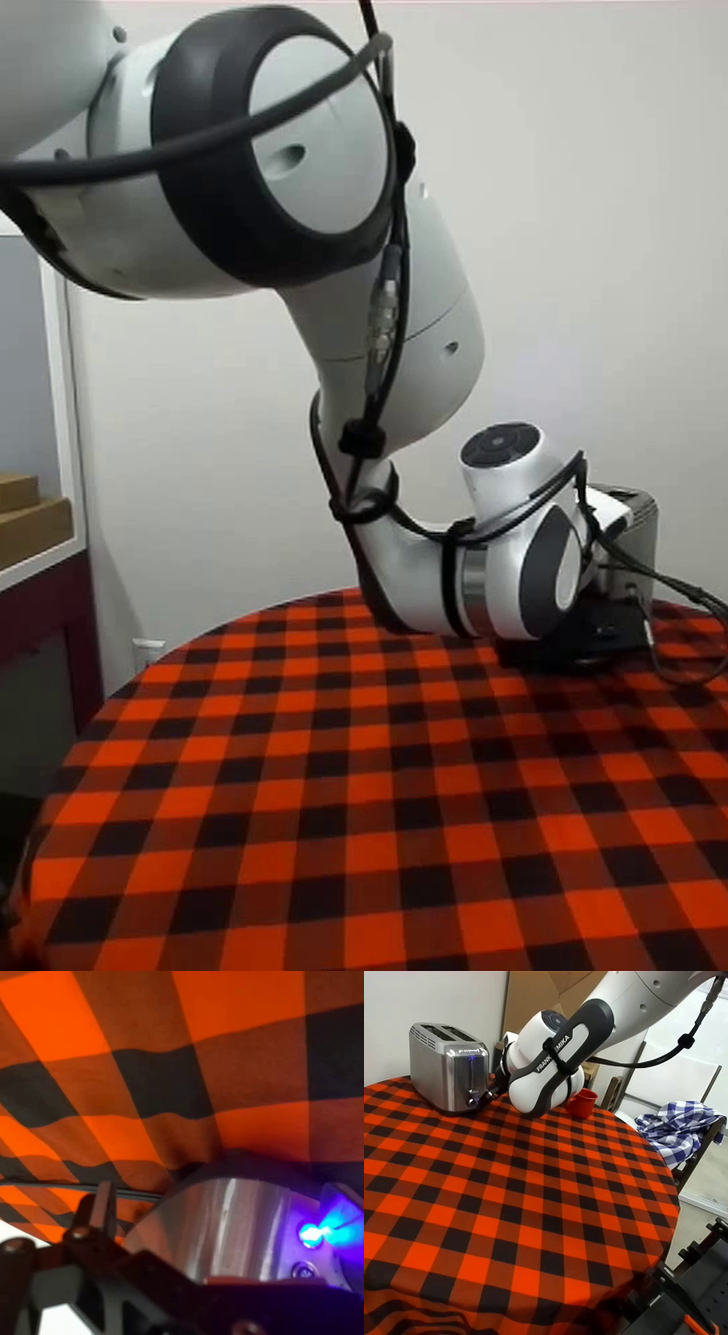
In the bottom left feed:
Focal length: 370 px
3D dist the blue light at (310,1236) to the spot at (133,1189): 12.5 cm
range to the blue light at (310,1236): 15.4 cm
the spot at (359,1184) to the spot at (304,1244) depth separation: 3.0 cm
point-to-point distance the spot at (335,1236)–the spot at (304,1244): 1.3 cm
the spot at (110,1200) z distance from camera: 13.8 cm
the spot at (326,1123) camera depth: 15.7 cm
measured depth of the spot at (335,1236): 15.4 cm
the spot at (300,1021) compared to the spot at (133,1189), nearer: the spot at (300,1021)
